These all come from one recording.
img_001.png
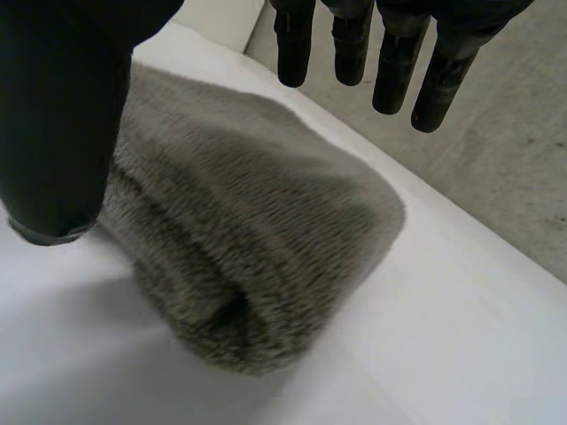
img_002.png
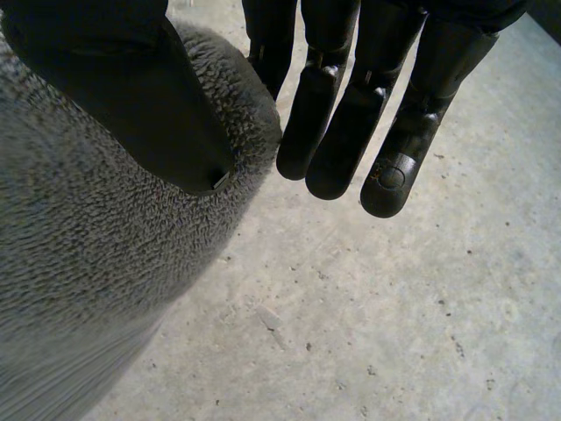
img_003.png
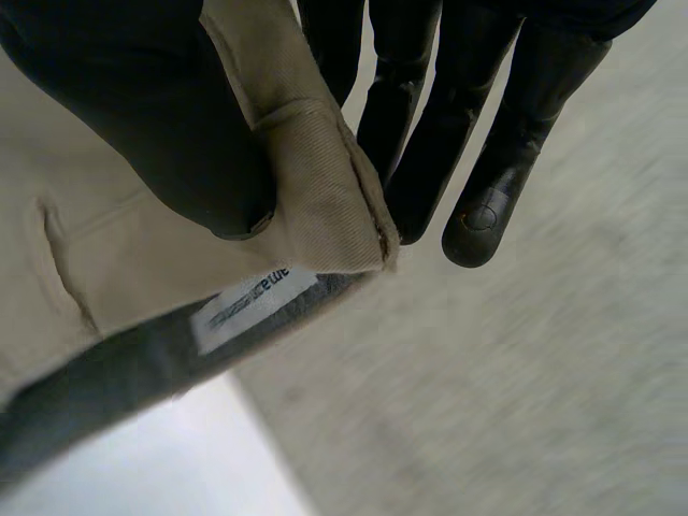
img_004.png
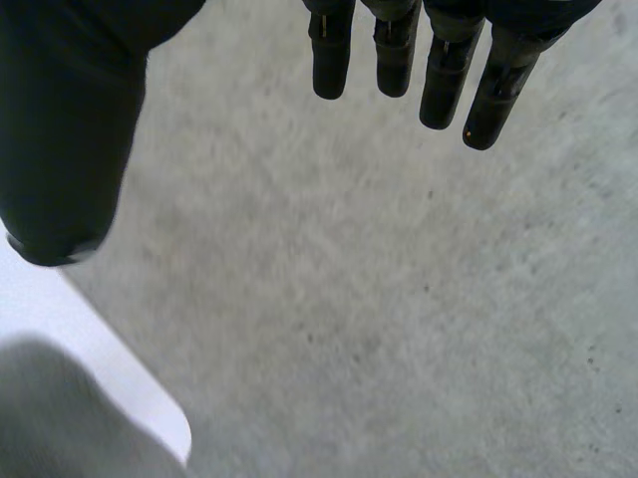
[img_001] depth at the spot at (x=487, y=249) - 483 mm
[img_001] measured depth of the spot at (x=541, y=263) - 565 mm
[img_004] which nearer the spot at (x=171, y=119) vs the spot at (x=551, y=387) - the spot at (x=171, y=119)
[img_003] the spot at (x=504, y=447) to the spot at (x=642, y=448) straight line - 158 mm
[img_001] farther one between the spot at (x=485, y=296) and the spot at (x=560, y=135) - the spot at (x=560, y=135)
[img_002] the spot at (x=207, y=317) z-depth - 505 mm
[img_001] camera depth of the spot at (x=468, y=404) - 194 mm
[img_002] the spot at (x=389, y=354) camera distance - 554 mm
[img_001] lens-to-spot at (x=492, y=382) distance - 221 mm
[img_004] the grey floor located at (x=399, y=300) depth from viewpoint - 558 mm
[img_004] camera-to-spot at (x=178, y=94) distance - 504 mm
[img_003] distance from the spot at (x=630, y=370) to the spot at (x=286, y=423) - 474 mm
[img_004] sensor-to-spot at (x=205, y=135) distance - 513 mm
